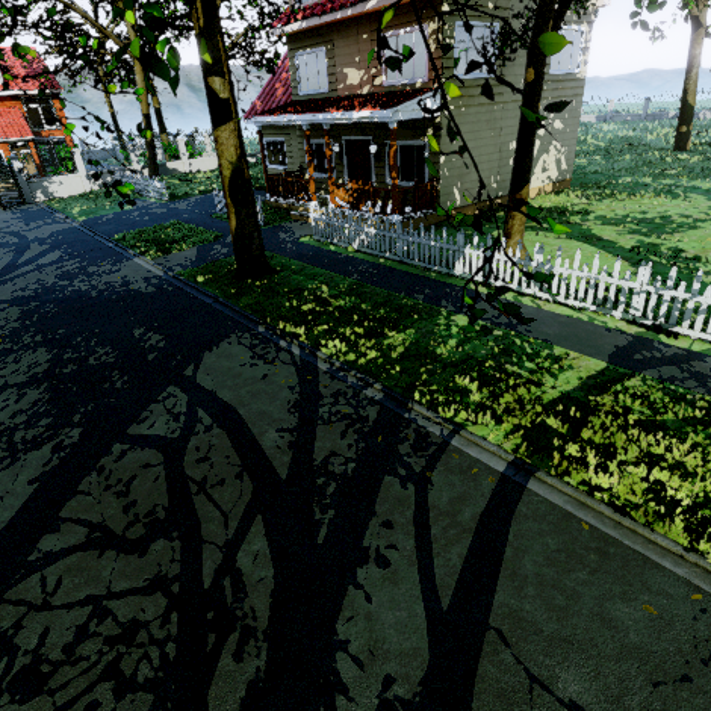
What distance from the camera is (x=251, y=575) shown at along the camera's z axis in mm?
4575

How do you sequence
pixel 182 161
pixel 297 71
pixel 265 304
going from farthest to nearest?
pixel 182 161 > pixel 297 71 > pixel 265 304

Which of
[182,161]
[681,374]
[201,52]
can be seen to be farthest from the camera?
[182,161]

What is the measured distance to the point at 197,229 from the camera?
17.8 meters

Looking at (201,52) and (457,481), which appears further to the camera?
(457,481)

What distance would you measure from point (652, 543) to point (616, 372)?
3.21 m

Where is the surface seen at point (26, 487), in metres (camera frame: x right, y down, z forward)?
(-4.08, 1.65, 5.97)

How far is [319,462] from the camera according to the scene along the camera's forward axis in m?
6.02

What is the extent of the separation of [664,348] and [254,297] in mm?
8396

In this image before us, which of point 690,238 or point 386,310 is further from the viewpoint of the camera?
point 690,238

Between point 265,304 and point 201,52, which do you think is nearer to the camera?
point 201,52

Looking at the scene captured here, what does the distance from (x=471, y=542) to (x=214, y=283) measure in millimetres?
9894

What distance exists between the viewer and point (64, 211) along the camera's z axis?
25.6 meters

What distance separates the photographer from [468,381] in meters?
7.32

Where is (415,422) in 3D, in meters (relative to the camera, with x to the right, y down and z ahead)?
(0.83, 0.94, 6.68)

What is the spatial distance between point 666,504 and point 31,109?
174 feet

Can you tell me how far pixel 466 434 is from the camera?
247 inches

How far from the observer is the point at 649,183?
19.9 m

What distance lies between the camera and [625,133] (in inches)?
1425

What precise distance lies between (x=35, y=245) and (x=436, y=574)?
19.9 metres

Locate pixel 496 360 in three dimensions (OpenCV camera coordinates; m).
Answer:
(2.31, 0.10, 7.87)

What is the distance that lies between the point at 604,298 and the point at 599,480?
5461mm

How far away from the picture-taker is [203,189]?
85.3ft
